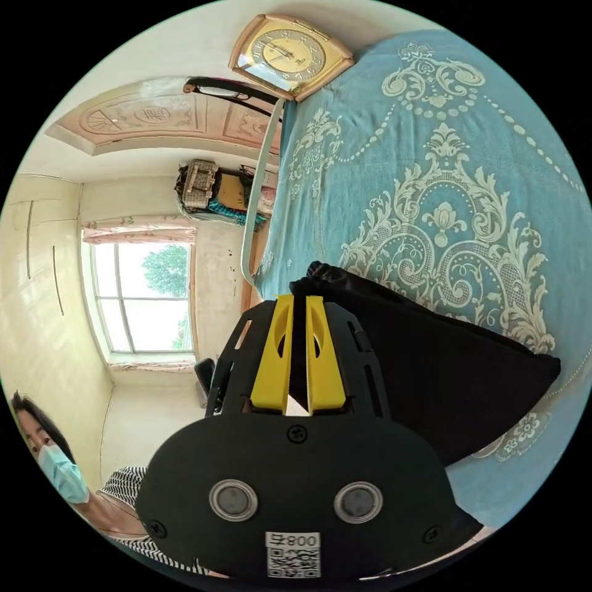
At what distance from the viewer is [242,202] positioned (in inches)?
83.84

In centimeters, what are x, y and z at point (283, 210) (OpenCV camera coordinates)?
(-4.4, -37.1, 65.7)

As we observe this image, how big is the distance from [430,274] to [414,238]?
2.60 inches

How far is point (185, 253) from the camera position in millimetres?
2839

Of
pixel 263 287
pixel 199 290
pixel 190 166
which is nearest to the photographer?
pixel 263 287

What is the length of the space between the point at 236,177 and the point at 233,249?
4.594 feet

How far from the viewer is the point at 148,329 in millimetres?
3078

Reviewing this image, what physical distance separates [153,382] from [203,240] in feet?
11.912

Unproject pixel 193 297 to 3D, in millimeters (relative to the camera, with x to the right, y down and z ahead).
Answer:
(-2009, -61, 3128)

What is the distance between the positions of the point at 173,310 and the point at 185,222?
1.874 m

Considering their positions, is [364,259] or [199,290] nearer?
[364,259]

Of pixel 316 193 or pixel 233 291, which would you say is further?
pixel 233 291

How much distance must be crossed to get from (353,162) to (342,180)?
0.056m

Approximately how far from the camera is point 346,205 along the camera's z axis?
36.9 cm

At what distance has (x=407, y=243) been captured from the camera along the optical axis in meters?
0.248

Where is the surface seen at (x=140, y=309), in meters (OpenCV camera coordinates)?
(-3.322, 0.187, 2.863)

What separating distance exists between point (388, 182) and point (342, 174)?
15.5 cm

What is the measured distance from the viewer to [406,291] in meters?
0.253

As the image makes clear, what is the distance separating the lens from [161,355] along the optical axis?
338.9 cm

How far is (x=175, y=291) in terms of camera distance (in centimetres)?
306.2

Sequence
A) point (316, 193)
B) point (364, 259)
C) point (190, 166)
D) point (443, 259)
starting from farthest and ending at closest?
1. point (190, 166)
2. point (316, 193)
3. point (364, 259)
4. point (443, 259)

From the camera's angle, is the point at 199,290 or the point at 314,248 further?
the point at 199,290

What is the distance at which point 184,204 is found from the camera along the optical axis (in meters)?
1.833
